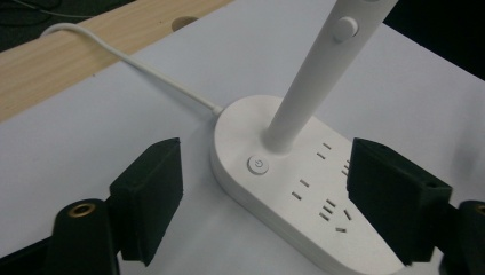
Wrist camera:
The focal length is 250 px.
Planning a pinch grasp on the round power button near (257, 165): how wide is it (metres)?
0.016 m
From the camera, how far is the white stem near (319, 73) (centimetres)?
12.9 cm
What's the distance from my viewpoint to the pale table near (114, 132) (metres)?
0.210 m
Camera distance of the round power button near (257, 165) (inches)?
7.3 in
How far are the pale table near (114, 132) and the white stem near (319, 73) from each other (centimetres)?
17.2 cm
